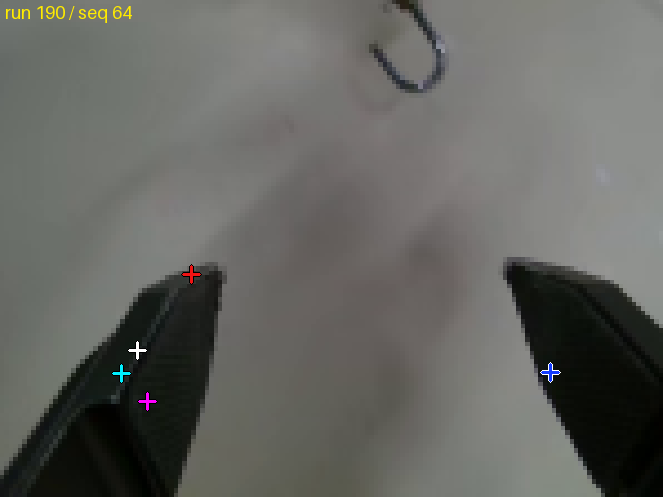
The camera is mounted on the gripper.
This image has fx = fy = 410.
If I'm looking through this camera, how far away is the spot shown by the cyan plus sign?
58 mm
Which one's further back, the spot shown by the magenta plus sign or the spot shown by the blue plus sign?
the spot shown by the blue plus sign
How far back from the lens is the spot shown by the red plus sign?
89 mm
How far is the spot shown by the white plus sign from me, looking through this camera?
61 mm
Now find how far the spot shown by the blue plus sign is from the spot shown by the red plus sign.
78 mm
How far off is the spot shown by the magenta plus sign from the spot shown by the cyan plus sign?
6 mm
